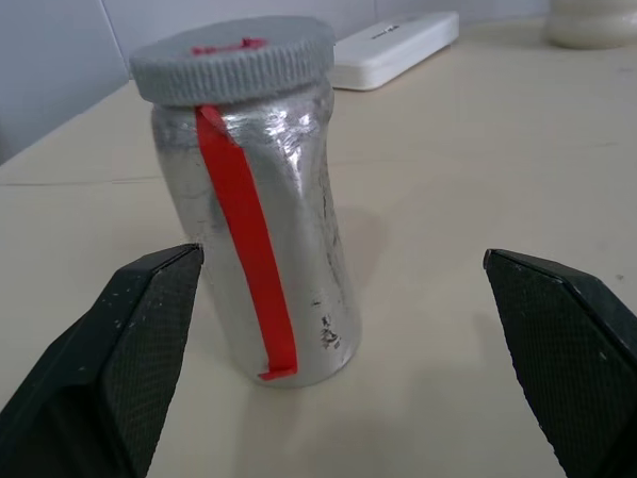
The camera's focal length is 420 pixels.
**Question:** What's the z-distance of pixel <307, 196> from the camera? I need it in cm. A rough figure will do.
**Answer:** 12 centimeters

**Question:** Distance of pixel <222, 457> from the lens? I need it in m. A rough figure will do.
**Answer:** 0.13 meters

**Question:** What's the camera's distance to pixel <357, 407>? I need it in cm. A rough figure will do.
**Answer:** 14 centimeters

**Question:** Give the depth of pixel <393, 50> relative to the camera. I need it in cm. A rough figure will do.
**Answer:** 41 centimeters

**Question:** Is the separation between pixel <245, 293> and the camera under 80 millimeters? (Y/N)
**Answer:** N

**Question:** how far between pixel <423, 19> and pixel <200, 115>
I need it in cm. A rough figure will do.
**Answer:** 47 centimeters

